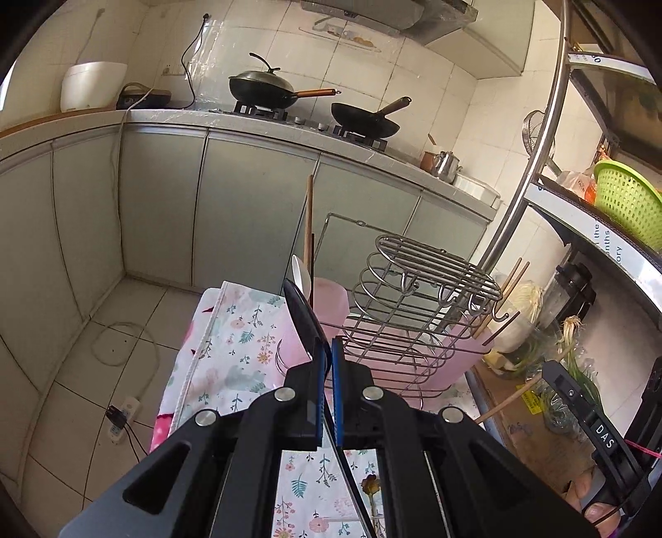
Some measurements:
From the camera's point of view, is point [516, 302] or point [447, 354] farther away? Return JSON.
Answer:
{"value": "point [516, 302]"}
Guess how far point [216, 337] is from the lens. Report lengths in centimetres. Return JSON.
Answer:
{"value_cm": 35.4}
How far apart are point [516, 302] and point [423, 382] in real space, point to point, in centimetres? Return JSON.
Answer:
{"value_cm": 30.0}
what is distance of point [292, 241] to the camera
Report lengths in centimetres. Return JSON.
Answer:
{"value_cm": 93.1}
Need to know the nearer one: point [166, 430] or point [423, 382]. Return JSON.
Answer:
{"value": "point [166, 430]"}
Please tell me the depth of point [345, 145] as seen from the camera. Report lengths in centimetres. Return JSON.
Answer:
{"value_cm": 74.0}
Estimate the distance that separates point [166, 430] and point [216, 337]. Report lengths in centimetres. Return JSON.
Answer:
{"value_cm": 16.7}
